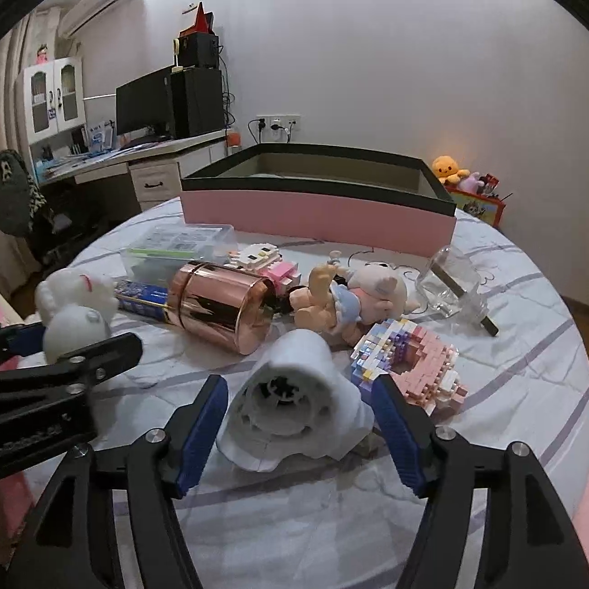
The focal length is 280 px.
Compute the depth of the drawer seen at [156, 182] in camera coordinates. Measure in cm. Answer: Approx. 101.0 cm
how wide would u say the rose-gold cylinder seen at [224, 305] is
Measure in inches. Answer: Approx. 1.6 in
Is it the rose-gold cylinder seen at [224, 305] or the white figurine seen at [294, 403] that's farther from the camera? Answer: The rose-gold cylinder
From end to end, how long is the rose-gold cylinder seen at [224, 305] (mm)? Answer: Approx. 61 mm
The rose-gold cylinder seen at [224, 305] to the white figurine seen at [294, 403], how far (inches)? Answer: Approx. 2.4 in
